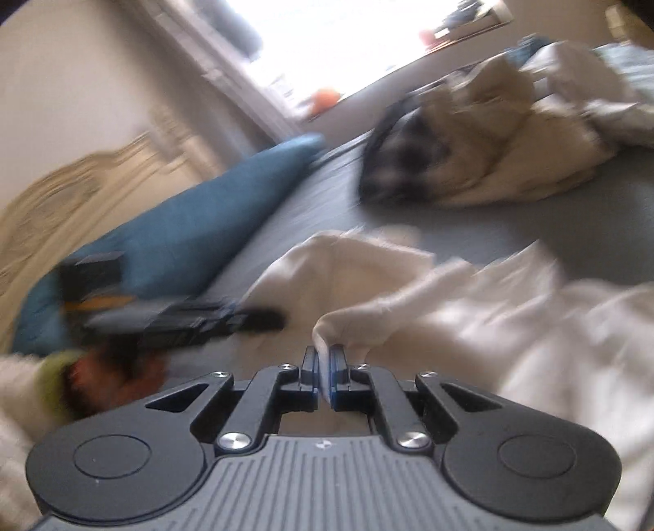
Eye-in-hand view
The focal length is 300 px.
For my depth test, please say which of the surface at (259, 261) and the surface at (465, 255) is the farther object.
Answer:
The surface at (259, 261)
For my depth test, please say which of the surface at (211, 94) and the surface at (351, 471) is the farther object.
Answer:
The surface at (211, 94)
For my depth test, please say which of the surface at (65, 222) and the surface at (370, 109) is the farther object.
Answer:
The surface at (370, 109)
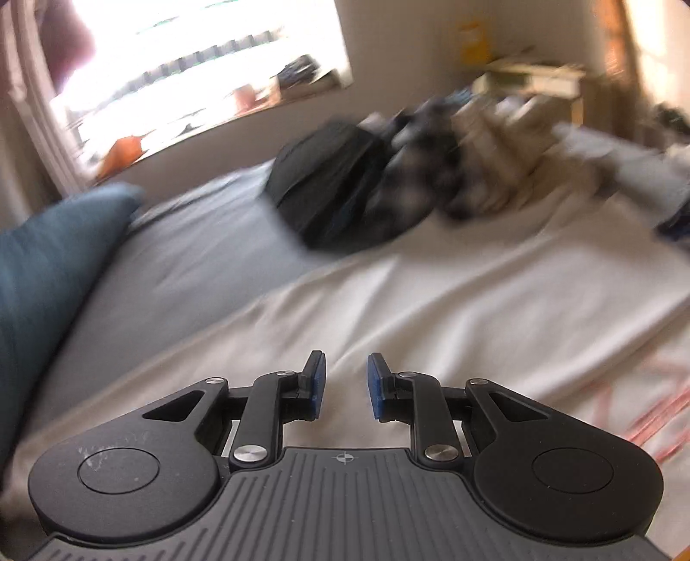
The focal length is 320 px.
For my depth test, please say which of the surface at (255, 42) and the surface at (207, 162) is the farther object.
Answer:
The surface at (255, 42)
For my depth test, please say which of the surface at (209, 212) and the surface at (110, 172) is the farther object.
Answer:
The surface at (110, 172)
